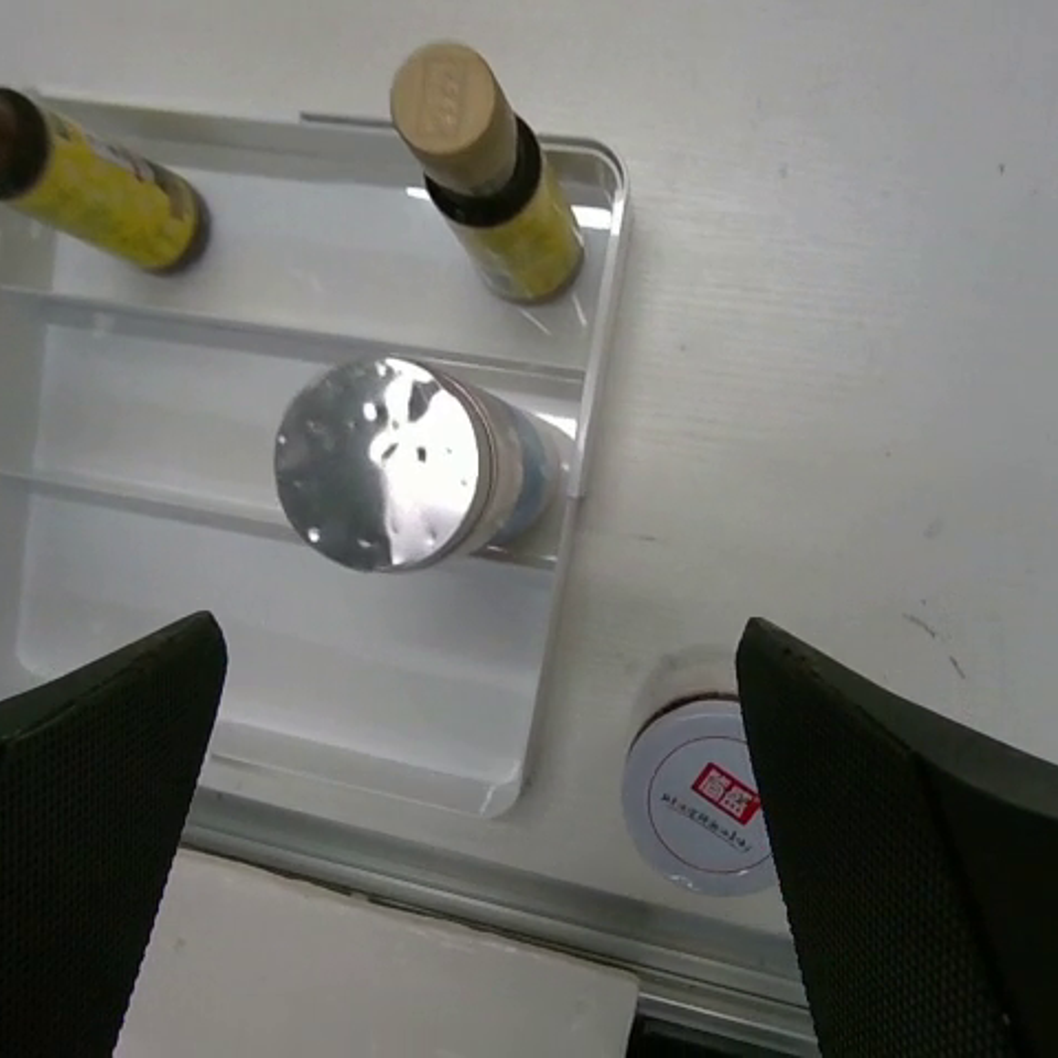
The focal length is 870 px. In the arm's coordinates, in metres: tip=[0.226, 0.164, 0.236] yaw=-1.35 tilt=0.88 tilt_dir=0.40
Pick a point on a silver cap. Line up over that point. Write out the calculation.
Silver cap: pixel (378, 450)
Going straight down, the gripper lands at: (608, 567)
Error right in the picture ≈ -0.044 m
Error up in the picture ≈ 0.038 m
Picture right, in the arm's axes = (cos(yaw), sin(yaw)) = (cos(-1.35), sin(-1.35)) = (0.219, -0.976)
Picture up, in the arm's axes = (-sin(yaw), cos(yaw)) = (0.976, 0.219)
Move = error right * picture right + error up * picture up = -0.044 * (0.219, -0.976) + 0.038 * (0.976, 0.219) = (0.027, 0.051) m
New position = tip + move = (0.226, 0.164) + (0.027, 0.051) = (0.253, 0.215) m
Length of the move = sqrt(0.027^2 + 0.051^2) = 0.058 m
Lined up before moving (within 0.02 m)? 0.058 >= 0.02, so no
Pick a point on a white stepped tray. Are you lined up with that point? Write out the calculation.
White stepped tray: pixel (128, 391)
Going straight down, the gripper lands at: (608, 567)
Error right in the picture ≈ -0.221 m
Error up in the picture ≈ 0.078 m
Picture right, in the arm's axes = (cos(yaw), sin(yaw)) = (cos(-1.35), sin(-1.35)) = (0.219, -0.976)
Picture up, in the arm's axes = (-sin(yaw), cos(yaw)) = (0.976, 0.219)
Move = error right * picture right + error up * picture up = -0.221 * (0.219, -0.976) + 0.078 * (0.976, 0.219) = (0.028, 0.233) m
New position = tip + move = (0.226, 0.164) + (0.028, 0.233) = (0.254, 0.397) m
Length of the move = sqrt(0.028^2 + 0.233^2) = 0.235 m
Lined up (within 0.02 m)? 0.235 >= 0.02, so no
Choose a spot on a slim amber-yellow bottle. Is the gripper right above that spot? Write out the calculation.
Slim amber-yellow bottle: pixel (12, 148)
Going straight down, the gripper lands at: (608, 567)
Error right in the picture ≈ -0.182 m
Error up in the picture ≈ 0.140 m
Picture right, in the arm's axes = (cos(yaw), sin(yaw)) = (cos(-1.35), sin(-1.35)) = (0.219, -0.976)
Picture up, in the arm's axes = (-sin(yaw), cos(yaw)) = (0.976, 0.219)
Move = error right * picture right + error up * picture up = -0.182 * (0.219, -0.976) + 0.140 * (0.976, 0.219) = (0.097, 0.208) m
New position = tip + move = (0.226, 0.164) + (0.097, 0.208) = (0.323, 0.372) m
Length of the move = sqrt(0.097^2 + 0.208^2) = 0.230 m
Lined up (within 0.02 m)? 0.230 >= 0.02, so no
